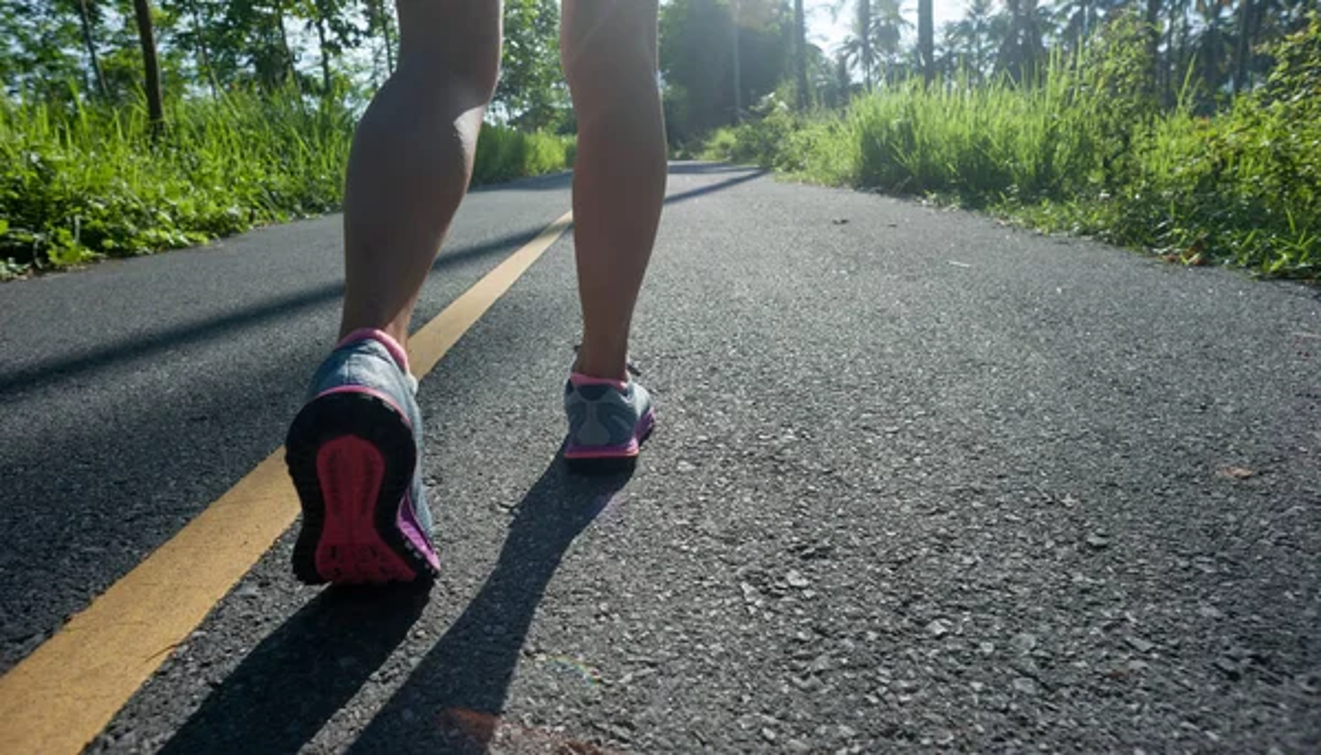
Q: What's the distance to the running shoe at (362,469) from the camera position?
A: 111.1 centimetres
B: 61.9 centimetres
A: B: 61.9 centimetres
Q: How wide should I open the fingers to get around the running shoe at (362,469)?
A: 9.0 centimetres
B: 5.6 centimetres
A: A: 9.0 centimetres
